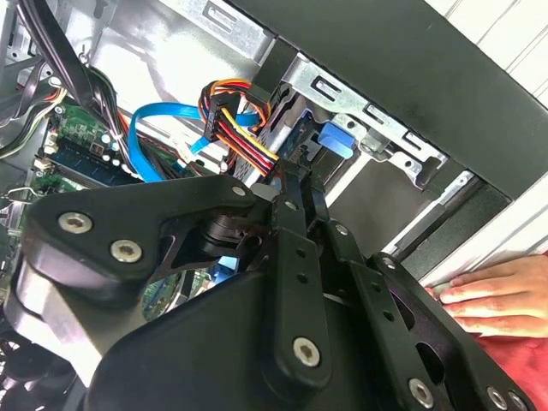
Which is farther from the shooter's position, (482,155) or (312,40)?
(482,155)

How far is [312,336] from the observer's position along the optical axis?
69 mm

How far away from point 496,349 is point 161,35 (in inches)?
24.14

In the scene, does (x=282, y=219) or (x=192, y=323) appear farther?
(x=282, y=219)

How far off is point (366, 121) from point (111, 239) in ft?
0.360

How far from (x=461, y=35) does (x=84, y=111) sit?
28.9 cm

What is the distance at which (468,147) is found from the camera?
0.143 meters

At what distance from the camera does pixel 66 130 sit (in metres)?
0.300

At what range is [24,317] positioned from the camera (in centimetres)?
7.7

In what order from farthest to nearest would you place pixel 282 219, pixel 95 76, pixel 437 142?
pixel 95 76 → pixel 437 142 → pixel 282 219

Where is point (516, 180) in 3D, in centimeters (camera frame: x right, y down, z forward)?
(11.0, -1.0, 15.1)

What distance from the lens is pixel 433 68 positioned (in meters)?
0.126

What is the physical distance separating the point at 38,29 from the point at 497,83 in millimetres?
200

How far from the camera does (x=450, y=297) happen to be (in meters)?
0.411

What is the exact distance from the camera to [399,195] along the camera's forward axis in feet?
0.712

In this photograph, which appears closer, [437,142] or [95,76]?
[437,142]

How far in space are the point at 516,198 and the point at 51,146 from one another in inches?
13.14

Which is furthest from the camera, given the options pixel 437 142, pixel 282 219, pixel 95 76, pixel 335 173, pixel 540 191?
pixel 540 191

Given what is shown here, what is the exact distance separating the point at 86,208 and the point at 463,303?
438 mm

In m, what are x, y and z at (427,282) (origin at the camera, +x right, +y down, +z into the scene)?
(0.200, 0.102, 0.436)

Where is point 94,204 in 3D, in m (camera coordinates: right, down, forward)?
(-0.042, 0.000, 0.079)

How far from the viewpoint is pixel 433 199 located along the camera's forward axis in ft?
0.527

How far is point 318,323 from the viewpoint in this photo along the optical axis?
73mm
